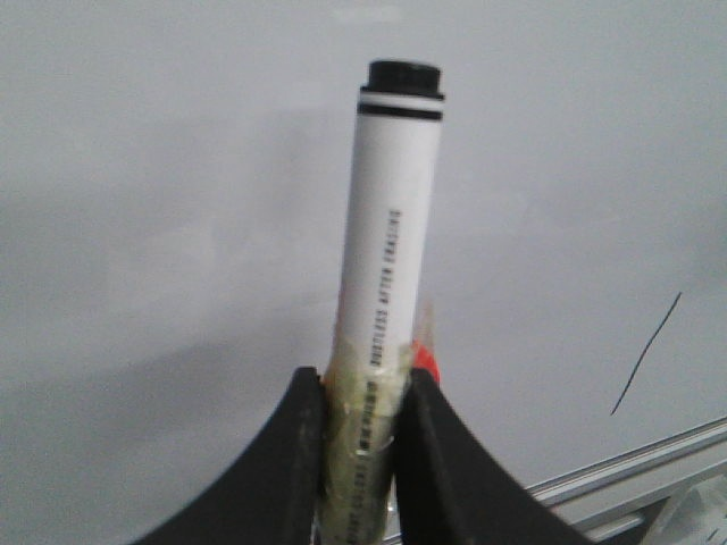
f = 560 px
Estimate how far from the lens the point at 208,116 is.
0.126 m or so.

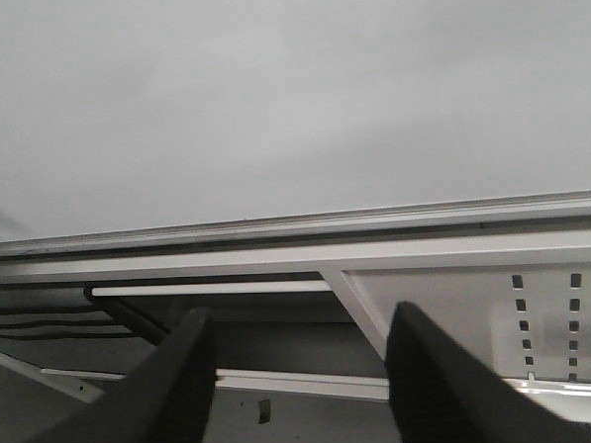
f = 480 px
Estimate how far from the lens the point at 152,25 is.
0.238 m or so.

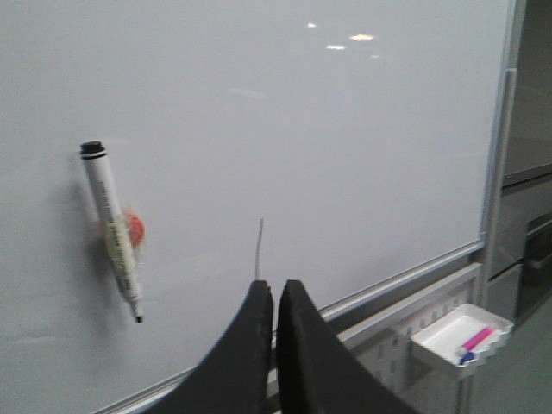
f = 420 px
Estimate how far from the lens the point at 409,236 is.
0.605 m or so.

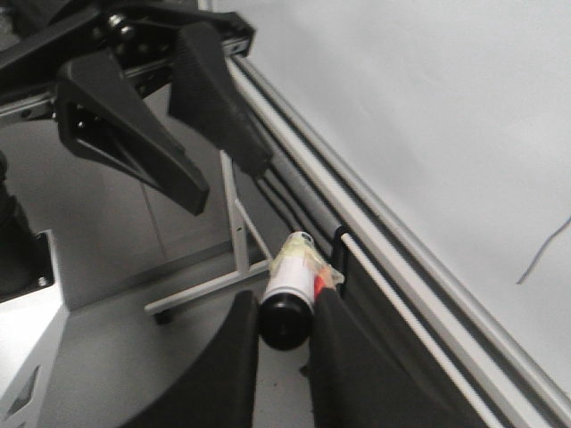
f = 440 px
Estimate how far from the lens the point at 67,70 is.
0.162 m or so.

